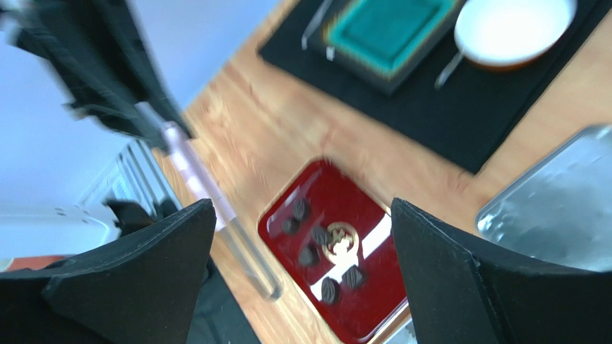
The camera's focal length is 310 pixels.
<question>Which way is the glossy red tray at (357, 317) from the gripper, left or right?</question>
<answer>right</answer>
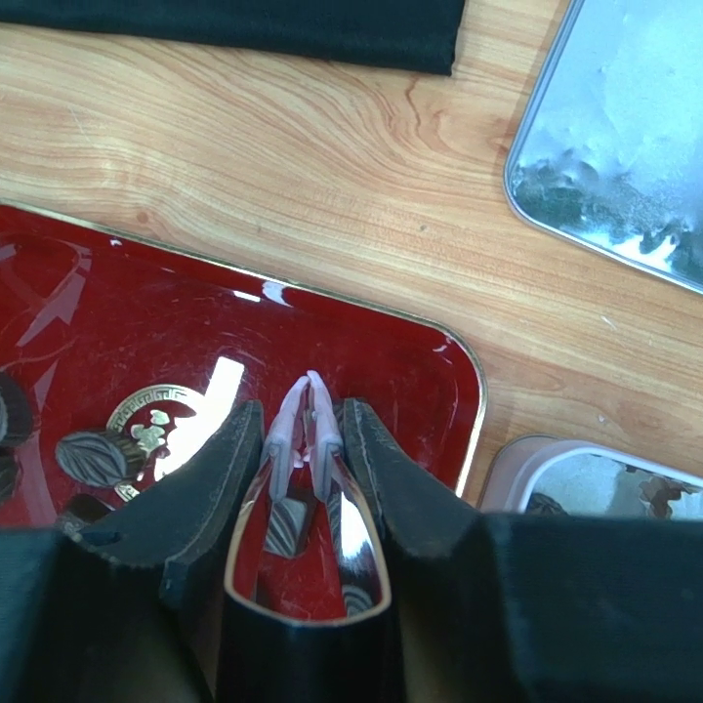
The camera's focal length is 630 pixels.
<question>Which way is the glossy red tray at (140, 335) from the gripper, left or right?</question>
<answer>left</answer>
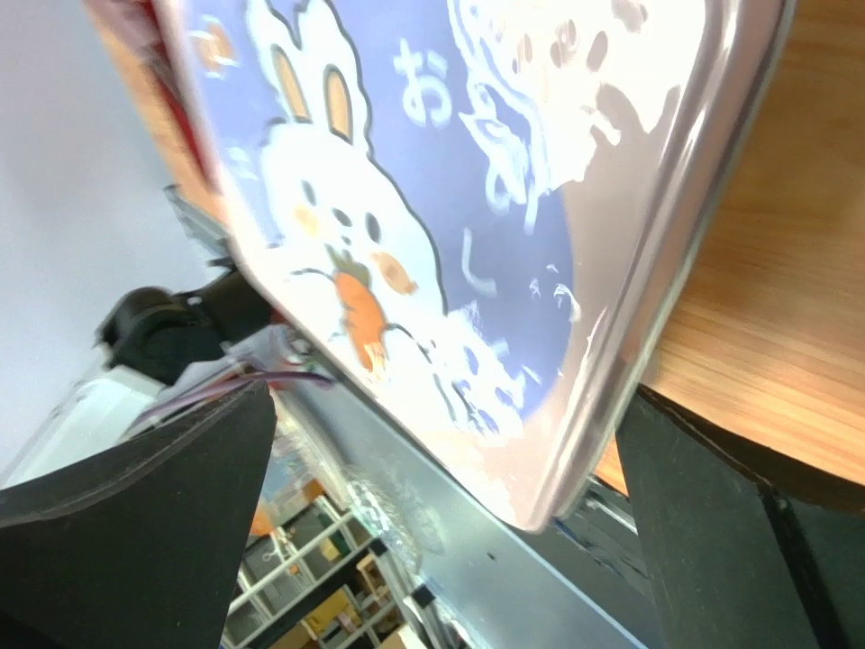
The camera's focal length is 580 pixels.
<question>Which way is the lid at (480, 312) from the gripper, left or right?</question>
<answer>right</answer>
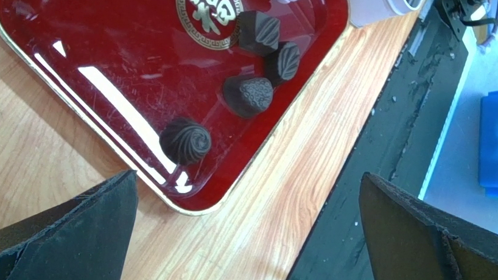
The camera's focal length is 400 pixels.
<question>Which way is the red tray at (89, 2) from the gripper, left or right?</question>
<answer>left</answer>
